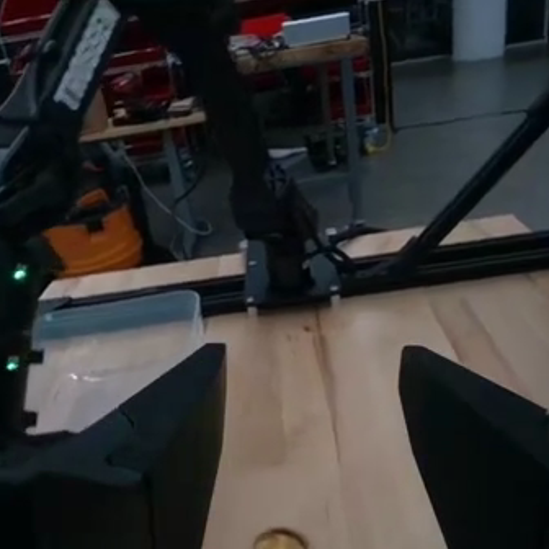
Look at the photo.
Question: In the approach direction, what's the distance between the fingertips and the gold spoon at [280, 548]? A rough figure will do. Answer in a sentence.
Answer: In the pointing direction, the distance still to close between the jaws and the gold spoon at [280, 548] is 0.20 m.

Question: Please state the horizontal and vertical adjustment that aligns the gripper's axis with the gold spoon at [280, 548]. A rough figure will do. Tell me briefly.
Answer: Go 0.01 m to the left and 0.26 m down.

